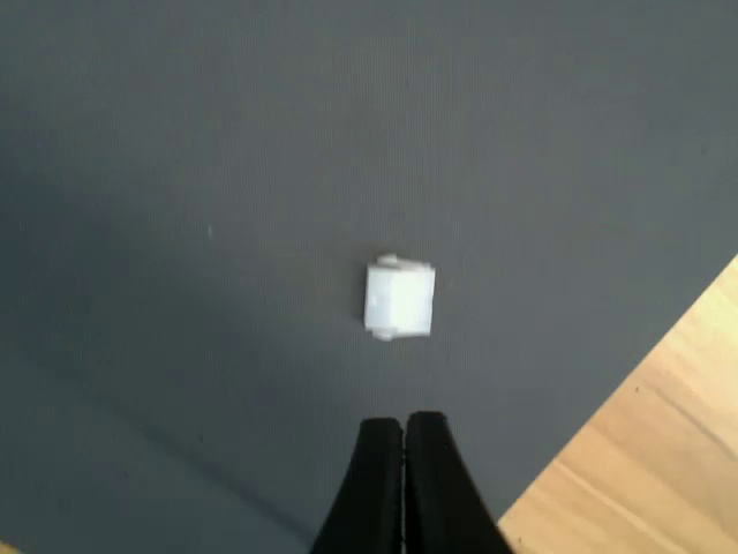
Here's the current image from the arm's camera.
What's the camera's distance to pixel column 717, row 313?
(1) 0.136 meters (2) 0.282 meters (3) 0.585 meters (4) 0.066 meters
(2)
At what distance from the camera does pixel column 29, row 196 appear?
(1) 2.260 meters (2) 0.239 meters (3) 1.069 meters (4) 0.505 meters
(2)
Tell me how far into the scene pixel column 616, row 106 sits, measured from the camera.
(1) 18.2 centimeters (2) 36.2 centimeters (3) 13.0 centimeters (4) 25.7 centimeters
(4)
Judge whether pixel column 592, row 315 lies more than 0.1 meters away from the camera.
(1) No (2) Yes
(2)
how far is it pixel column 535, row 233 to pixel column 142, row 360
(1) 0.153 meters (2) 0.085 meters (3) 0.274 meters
(1)
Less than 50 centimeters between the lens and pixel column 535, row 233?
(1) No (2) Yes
(2)
